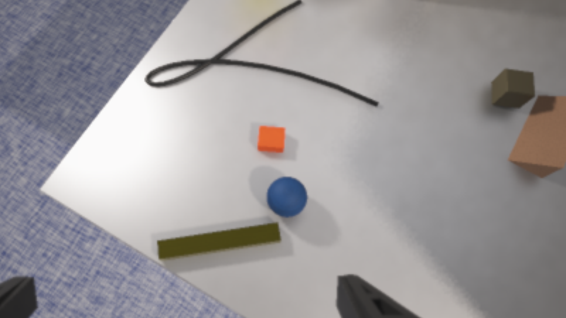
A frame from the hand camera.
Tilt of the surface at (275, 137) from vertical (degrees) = 90 degrees
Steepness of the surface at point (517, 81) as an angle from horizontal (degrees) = 0 degrees
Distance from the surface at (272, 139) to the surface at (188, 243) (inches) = 5.5 inches
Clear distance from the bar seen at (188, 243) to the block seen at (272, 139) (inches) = 3.2 inches
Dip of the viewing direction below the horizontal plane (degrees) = 68 degrees
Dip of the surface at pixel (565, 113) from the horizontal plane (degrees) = 40 degrees
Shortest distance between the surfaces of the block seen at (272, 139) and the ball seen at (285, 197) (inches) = 1.4 inches
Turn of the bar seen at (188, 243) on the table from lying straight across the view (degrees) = 10 degrees
